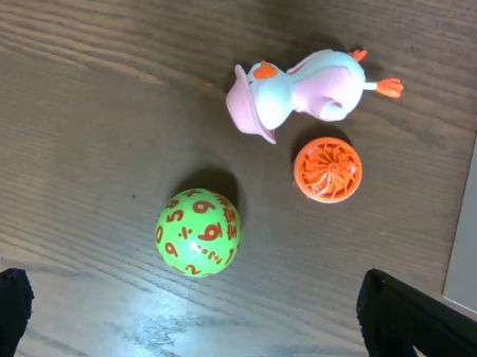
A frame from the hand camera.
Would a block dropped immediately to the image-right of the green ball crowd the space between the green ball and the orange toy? Yes.
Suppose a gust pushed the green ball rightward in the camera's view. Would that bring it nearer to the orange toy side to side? Yes.
